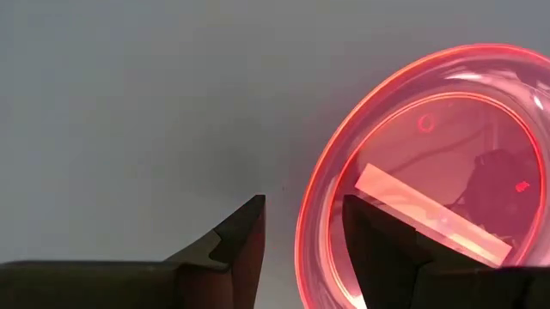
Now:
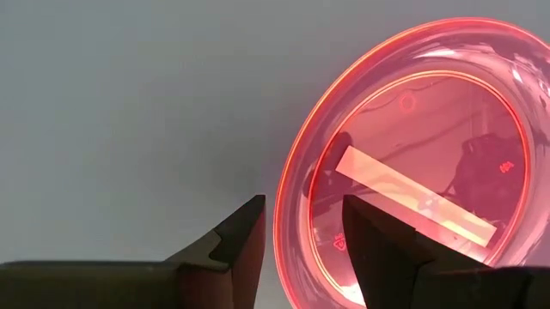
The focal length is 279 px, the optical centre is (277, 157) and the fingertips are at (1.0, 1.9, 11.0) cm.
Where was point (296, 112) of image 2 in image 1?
[319, 127]
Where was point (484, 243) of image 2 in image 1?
[498, 260]
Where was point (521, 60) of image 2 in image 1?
[542, 87]
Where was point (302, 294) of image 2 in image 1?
[318, 301]
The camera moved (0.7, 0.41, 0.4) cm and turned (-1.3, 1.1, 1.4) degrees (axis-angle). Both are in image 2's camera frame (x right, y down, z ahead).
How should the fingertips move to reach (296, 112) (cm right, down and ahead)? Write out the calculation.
Match in image 1: (319, 127)
Lens distortion: small
Corrected for the turn = (319, 127) rotated by (1.3, -1.1, -1.4) degrees = (313, 120)
Disparity in x = 313 - 296 = 17 px
Pixels from centre = 313 - 277 = 36 px
Depth = (focal length * move right - pixels from centre * move ahead) / disparity = (279 * 0.7 - 36 * 0.4) / 17 = (195.3 - 14.4) / 17 = 180.9 / 17 = 10.6 cm
Right of the camera = (x - centre x) * depth / focal length = (296 - 277) * 10.6 / 279 = 0.7 cm
Down from the camera = (y - centre y) * depth / focal length = (112 - 157) * 10.6 / 279 = -1.7 cm
Offset = (right, down, depth) - fingertips = (0.7, -1.7, 10.6) - (1.0, 1.9, 11.0) = (-0.3, -3.6, -0.4) cm
If I closed now, would that point be between the fingertips? no
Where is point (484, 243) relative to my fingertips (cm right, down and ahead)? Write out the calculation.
Match in image 1: (498, 260)
Lens distortion: small
Corrected for the turn = (498, 260) rotated by (1.3, -1.1, -1.4) degrees = (490, 246)
Disparity in x = 490 - 484 = 6 px, too small to triangulate
Depth by eye ≈ 14.6 cm
Right of the camera ≈ 11.0 cm
Down from the camera ≈ 4.6 cm
Offset = (right, down, depth) - fingertips = (11.0, 4.6, 14.6) - (1.0, 1.9, 11.0) = (10.0, 2.7, 3.6) cm
If I closed now, would that point be between the fingertips? no
